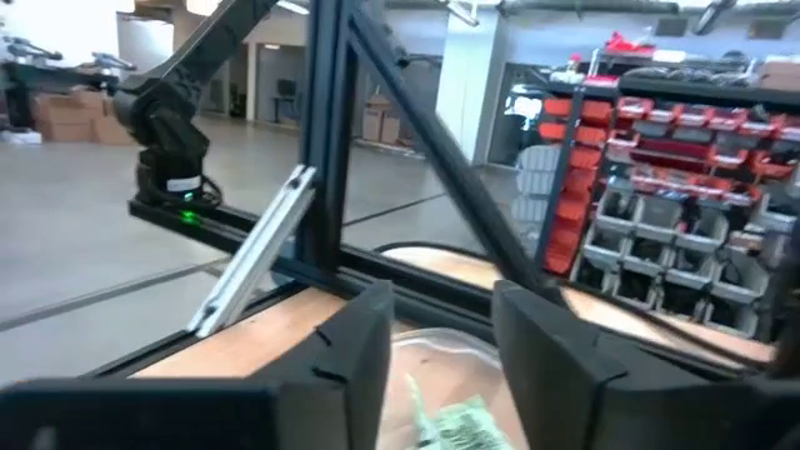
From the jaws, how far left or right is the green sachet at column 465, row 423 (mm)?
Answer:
Right: 24 millimetres.
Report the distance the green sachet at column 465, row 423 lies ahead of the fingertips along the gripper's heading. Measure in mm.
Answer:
70 millimetres.
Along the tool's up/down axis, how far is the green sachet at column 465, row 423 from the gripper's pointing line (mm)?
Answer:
Down: 119 millimetres.
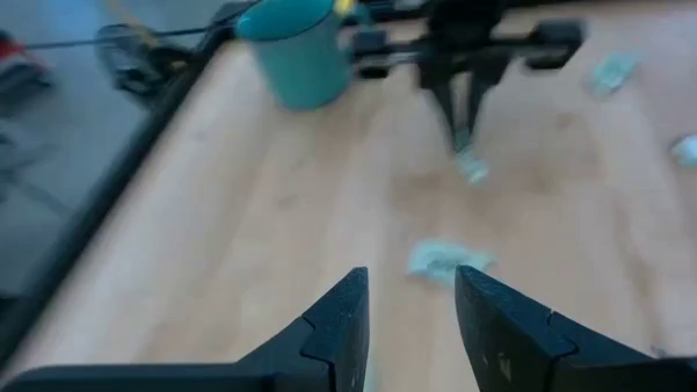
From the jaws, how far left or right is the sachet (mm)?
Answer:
Right: 42 millimetres.
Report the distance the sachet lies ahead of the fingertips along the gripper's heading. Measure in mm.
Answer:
172 millimetres.
